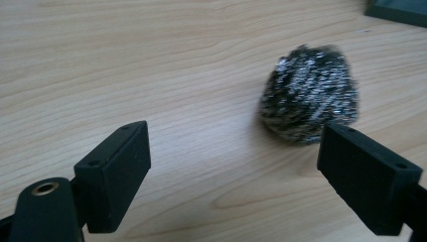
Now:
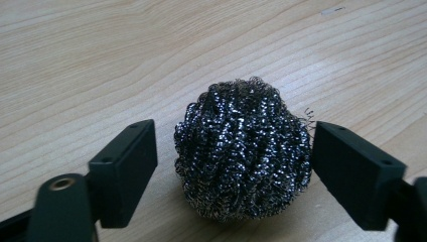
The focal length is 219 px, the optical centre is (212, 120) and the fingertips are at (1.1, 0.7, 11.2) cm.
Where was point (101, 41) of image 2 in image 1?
[188, 23]
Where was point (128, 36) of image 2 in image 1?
[209, 23]
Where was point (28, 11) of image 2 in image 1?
out of view
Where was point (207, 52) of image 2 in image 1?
[270, 43]
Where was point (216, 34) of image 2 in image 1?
[276, 33]
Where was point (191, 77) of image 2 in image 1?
[258, 57]
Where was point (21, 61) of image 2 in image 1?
[128, 26]
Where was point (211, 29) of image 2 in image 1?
[272, 29]
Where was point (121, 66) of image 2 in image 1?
[203, 41]
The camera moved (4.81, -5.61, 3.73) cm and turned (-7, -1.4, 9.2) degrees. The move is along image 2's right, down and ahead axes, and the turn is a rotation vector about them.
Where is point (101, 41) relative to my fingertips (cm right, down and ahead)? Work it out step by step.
In image 1: (188, 23)
Lens distortion: small
Without the rotation = (188, 23) rotated by (7, 1.4, -9.2) degrees = (174, -5)
Disparity in x = 174 - 101 = 73 px
Pixels from centre = 174 - 212 = -38 px
Depth = (focal length * move right - pixels from centre * move ahead) / disparity = (219 * 4.81 - (-38) * 3.73) / 73 = (1053.39 - (-141.74)) / 73 = 1195.13 / 73 = 16.4 cm
Right of the camera = (x - centre x) * depth / focal length = (101 - 212) * 16.4 / 219 = -8.3 cm
Down from the camera = (y - centre y) * depth / focal length = (41 - 120) * 16.4 / 219 = -5.9 cm
Offset = (right, down, depth) - fingertips = (-8.3, -5.9, 16.4) - (1.1, 0.7, 11.2) = (-9.4, -6.6, 5.2) cm
Would the fingertips close on that exact spot? no
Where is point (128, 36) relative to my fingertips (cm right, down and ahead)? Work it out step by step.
In image 1: (209, 23)
Lens distortion: small
Without the rotation = (209, 23) rotated by (7, 1.4, -9.2) degrees = (196, -9)
Disparity in x = 196 - 128 = 68 px
Pixels from centre = 196 - 212 = -16 px
Depth = (focal length * move right - pixels from centre * move ahead) / disparity = (219 * 4.81 - (-16) * 3.73) / 68 = (1053.39 - (-59.68)) / 68 = 1113.07 / 68 = 16.4 cm
Right of the camera = (x - centre x) * depth / focal length = (128 - 212) * 16.4 / 219 = -6.3 cm
Down from the camera = (y - centre y) * depth / focal length = (36 - 120) * 16.4 / 219 = -6.3 cm
Offset = (right, down, depth) - fingertips = (-6.3, -6.3, 16.4) - (1.1, 0.7, 11.2) = (-7.4, -7.0, 5.2) cm
Would the fingertips close on that exact spot? no
